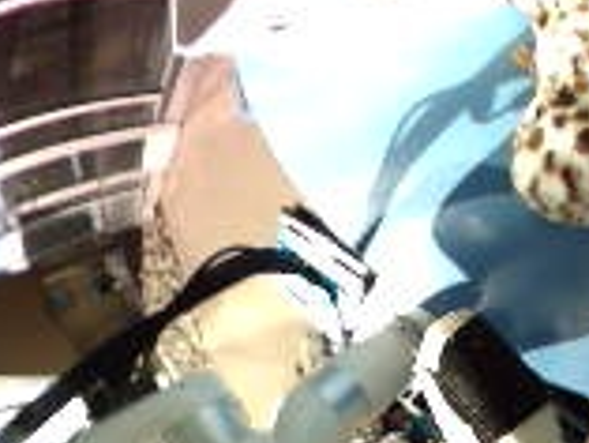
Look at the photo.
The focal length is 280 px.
[request] For pixel 579,238 and pixel 497,313, whose distance to the camera is larger?
[reply] Pixel 497,313
[request] For pixel 249,159 and pixel 159,418, whose distance to the camera is larger?
[reply] Pixel 249,159
[request] For pixel 118,54 and pixel 395,148, whose distance to the camera is larger?
[reply] Pixel 118,54
[request] Guess how far pixel 553,369 is from the lens.
[reply] 6.8 inches
[request] Give me the direct distance from pixel 497,313 to pixel 553,369.
[reply] 3.2 inches
